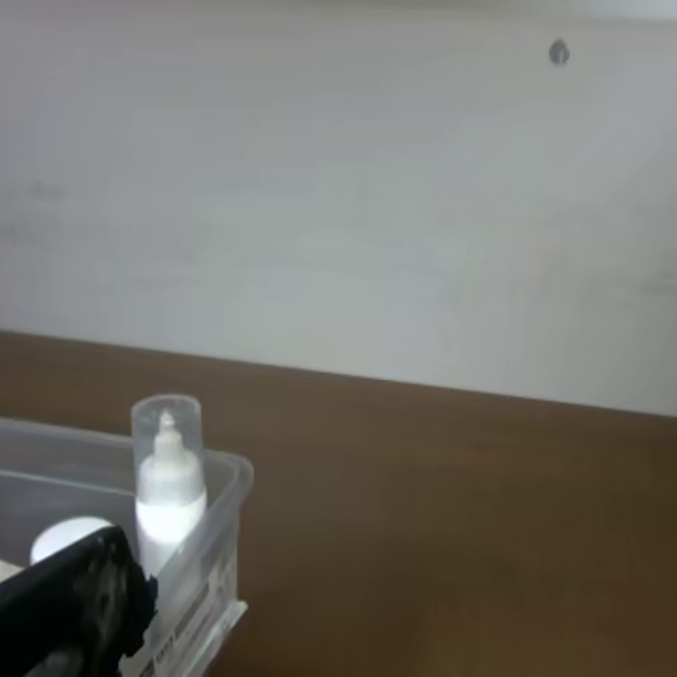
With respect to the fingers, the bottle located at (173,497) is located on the left.
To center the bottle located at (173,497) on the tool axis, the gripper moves 11.9 cm to the left and 11.4 cm down.
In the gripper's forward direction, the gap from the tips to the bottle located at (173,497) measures 15.3 cm.
